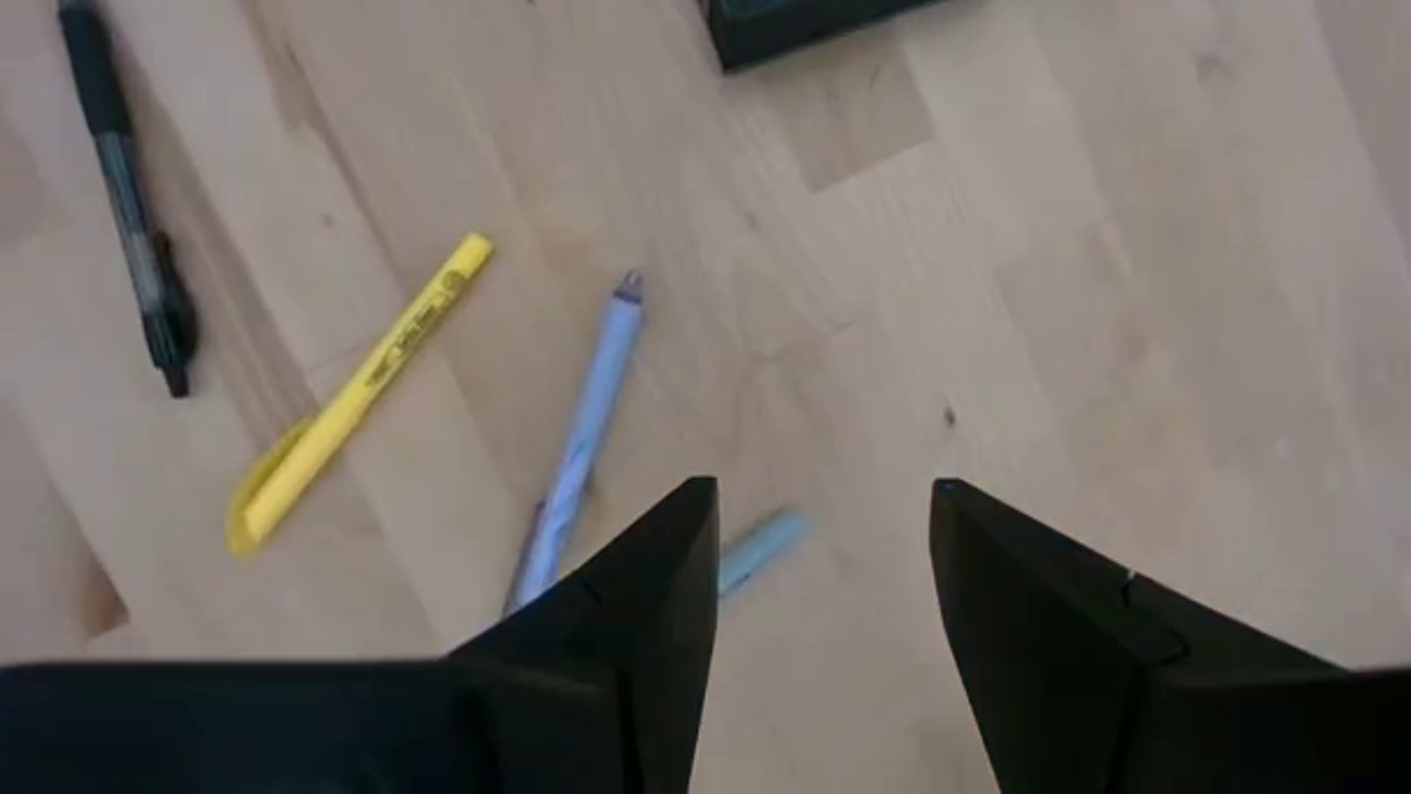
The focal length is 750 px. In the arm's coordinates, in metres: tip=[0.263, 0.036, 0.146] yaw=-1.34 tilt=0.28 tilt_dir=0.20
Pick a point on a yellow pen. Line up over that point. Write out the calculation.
Yellow pen: pixel (352, 394)
Spot straight below the gripper: (775, 395)
Error right in the image: about -0.142 m
Error up in the image: about 0.002 m
Image right, in the arm's axes = (cos(yaw), sin(yaw)) = (cos(-1.34), sin(-1.34)) = (0.229, -0.973)
Image up, in the arm's axes = (-sin(yaw), cos(yaw)) = (0.973, 0.229)
Move = error right * image right + error up * image up = -0.142 * (0.229, -0.973) + 0.002 * (0.973, 0.229) = (-0.031, 0.139) m
Goal = tip + move = (0.263, 0.036) + (-0.031, 0.139) = (0.232, 0.175) m
Distance to move = sqrt((-0.031)^2 + 0.139^2) = 0.142 m
Lined up already (within 0.02 m)? 0.142 >= 0.02, so no
